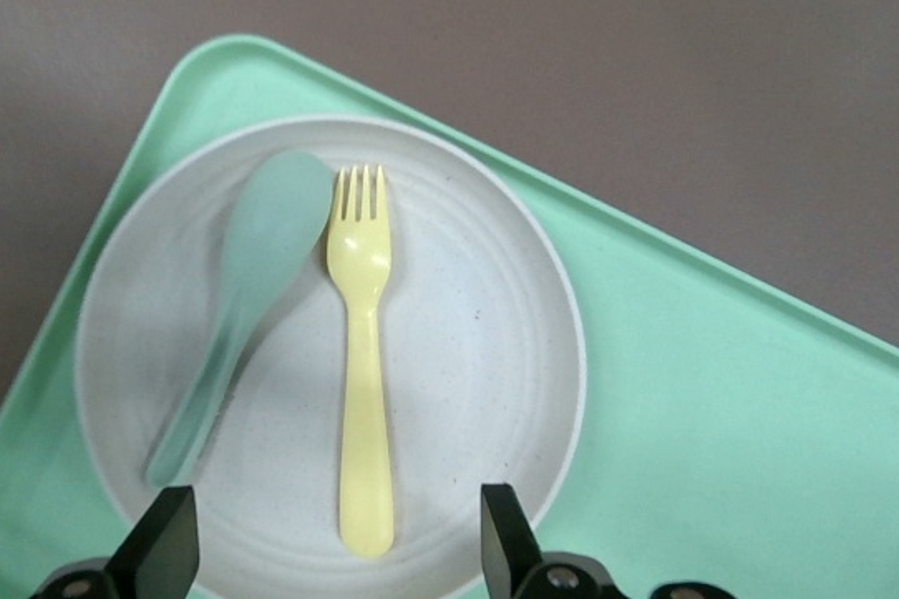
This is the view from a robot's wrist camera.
Should the arm shift up or down, in the image from its camera, to be aimed at the plate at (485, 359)? Tell me briefly.

Up from the camera's view.

What is the vertical displacement of the grey-green spoon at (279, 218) from the gripper axis in the gripper's own frame? Measure in cm. Tell me briefly.

The grey-green spoon is 7.1 centimetres up.

Tell me how far the end effector's fingertips are from the fork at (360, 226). Measure in cm. Tell me briefly.

approx 11.9 centimetres

Would you say the grey-green spoon is left or right of the gripper? Tell me briefly.

Left!

Along the gripper's pointing direction, would the plate lie beyond a 30 centimetres advance?

No.

Should the end effector go left or right so it's aligned with the plate? Tell me briefly.

Easy: right.

How far does the hand have to reach forward to get level with the grey-green spoon? Measure in cm. Tell me briefly.

The grey-green spoon is 8.9 centimetres ahead.

